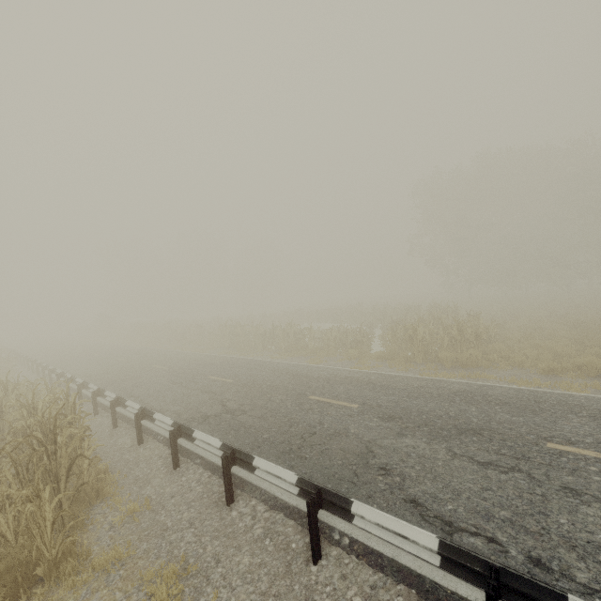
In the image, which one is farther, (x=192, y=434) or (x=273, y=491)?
(x=192, y=434)

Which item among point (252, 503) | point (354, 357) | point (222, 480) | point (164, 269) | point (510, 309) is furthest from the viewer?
point (164, 269)

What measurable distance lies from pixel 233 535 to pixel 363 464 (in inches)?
100

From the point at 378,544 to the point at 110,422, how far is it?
937 cm

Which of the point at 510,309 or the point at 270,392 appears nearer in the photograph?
the point at 270,392

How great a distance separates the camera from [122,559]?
4.42m

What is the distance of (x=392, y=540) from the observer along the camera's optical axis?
3.50 metres

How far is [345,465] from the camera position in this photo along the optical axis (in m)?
5.79

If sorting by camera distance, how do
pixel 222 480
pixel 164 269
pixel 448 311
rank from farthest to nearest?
1. pixel 164 269
2. pixel 448 311
3. pixel 222 480

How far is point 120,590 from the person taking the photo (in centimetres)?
394

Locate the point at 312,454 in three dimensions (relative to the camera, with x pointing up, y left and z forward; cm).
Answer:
(-322, -24, 627)

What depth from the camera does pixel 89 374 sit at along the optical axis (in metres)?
17.0

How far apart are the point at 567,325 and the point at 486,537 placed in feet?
56.5

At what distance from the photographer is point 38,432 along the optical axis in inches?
219

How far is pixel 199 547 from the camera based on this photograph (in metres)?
4.50

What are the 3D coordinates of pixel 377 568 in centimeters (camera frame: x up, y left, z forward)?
(-339, -97, 380)

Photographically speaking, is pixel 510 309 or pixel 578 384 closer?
pixel 578 384

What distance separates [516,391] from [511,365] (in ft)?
11.5

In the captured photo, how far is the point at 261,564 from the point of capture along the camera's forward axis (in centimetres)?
409

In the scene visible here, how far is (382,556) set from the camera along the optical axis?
12.7 ft

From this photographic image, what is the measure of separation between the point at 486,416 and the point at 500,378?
3577 millimetres

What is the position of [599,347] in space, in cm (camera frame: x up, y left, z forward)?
(-188, -1184, 1190)
